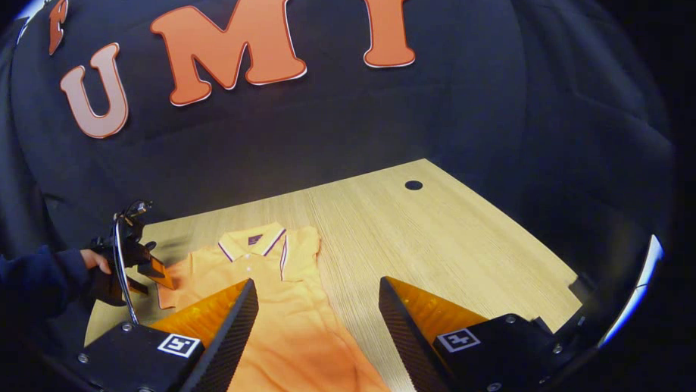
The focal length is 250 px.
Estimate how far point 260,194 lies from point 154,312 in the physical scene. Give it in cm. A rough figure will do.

About 50 cm apart.

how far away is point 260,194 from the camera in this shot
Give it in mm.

I'd estimate 713 mm.

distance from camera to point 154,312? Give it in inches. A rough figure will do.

About 13 in.

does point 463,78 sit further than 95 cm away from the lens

No.

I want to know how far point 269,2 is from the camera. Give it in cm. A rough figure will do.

Depth: 36 cm.

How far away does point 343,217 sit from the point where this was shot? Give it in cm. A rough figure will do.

The camera is 61 cm from point 343,217.

